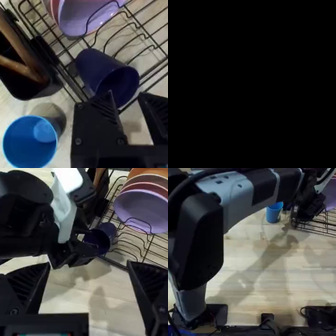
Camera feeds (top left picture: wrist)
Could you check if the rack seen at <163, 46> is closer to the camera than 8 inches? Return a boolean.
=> False
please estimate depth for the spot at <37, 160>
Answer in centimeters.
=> Approximately 26.2 centimeters.
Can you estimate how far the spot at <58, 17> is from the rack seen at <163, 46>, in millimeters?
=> Approximately 229 millimeters.
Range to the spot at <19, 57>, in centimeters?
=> Approximately 25.6 centimeters.
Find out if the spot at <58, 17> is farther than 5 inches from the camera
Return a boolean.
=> True
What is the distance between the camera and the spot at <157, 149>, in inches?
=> Approximately 4.1 inches.
